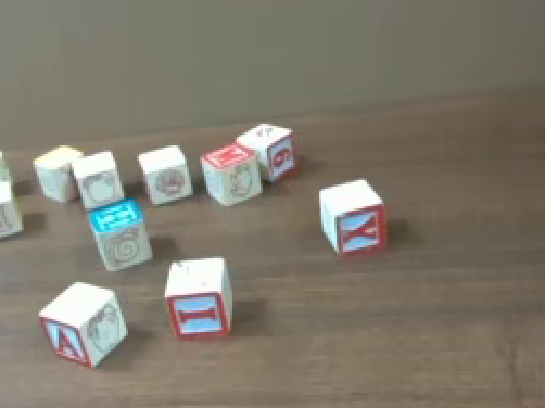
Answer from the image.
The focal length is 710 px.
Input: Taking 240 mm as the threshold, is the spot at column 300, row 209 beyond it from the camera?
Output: Yes.
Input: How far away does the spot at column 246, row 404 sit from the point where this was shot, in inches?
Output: Roughly 12.7 in.
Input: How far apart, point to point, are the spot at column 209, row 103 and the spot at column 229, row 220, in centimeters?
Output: Roughly 16.9 cm.
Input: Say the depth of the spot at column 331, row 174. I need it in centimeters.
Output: Roughly 50.3 cm.
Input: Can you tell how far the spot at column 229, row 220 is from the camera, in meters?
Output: Roughly 0.469 m.
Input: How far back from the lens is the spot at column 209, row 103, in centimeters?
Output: Roughly 60.5 cm.
